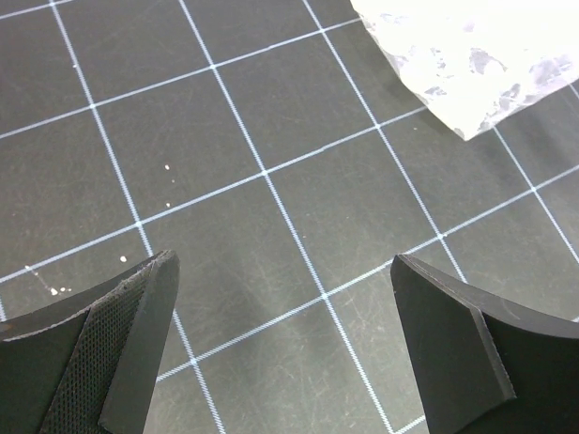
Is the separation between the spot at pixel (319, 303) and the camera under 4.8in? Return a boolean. false
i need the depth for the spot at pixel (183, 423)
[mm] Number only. 244
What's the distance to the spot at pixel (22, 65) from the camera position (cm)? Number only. 30
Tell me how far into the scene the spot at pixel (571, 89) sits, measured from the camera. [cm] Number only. 36
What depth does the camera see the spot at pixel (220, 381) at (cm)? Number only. 25
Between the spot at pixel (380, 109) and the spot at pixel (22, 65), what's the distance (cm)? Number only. 30
